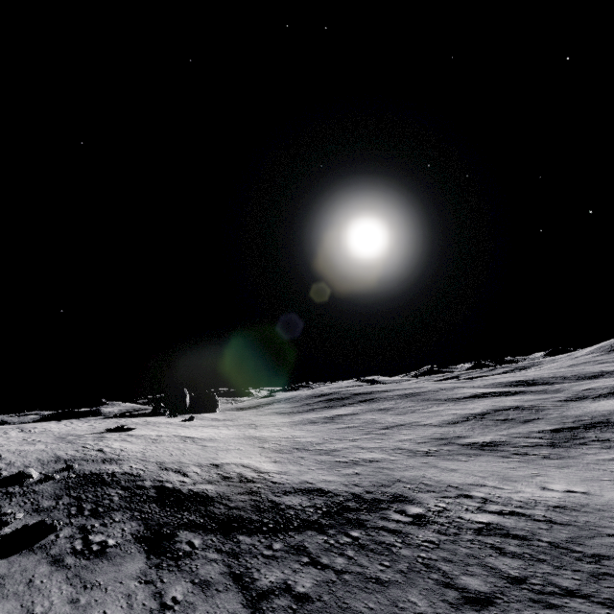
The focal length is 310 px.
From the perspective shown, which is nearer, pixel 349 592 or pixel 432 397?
pixel 349 592

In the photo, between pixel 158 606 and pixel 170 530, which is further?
pixel 170 530

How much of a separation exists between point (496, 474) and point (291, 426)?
3954cm

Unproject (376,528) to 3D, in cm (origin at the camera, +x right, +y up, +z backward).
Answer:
(377, -1200, -1666)

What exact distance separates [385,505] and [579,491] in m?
11.2

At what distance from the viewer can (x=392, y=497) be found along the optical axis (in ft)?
66.1

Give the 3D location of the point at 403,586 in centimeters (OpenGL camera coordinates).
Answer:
(383, -1111, -1220)

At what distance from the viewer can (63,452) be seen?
28.7 m

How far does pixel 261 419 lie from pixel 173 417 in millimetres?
20367

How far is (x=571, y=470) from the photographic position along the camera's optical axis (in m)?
21.2

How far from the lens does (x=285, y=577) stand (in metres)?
13.5

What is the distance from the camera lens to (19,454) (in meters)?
27.7

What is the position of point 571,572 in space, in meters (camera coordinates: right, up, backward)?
(10.08, -10.12, -11.71)

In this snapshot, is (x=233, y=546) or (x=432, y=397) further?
(x=432, y=397)

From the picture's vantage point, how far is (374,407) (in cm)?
7138

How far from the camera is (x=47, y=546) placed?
1591cm

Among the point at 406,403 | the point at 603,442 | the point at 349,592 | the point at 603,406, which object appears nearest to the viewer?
the point at 349,592

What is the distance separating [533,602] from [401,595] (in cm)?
445

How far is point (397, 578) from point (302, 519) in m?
7.09

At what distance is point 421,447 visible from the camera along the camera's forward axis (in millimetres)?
31016

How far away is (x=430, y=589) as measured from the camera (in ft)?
39.0

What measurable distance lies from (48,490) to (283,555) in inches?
713

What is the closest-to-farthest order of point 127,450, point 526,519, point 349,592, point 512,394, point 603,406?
1. point 349,592
2. point 526,519
3. point 127,450
4. point 603,406
5. point 512,394
